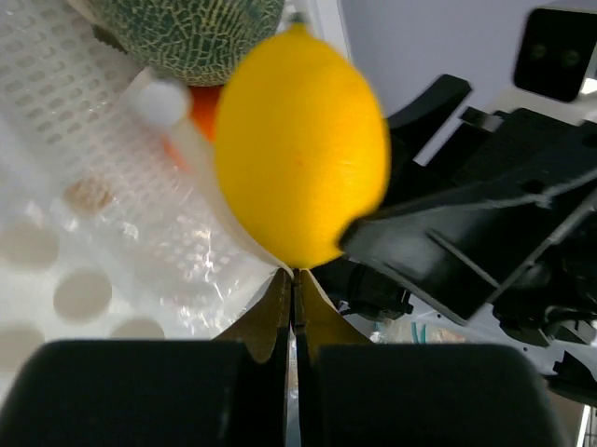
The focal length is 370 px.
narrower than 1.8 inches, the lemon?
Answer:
no
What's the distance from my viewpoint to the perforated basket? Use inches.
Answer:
12.1 inches
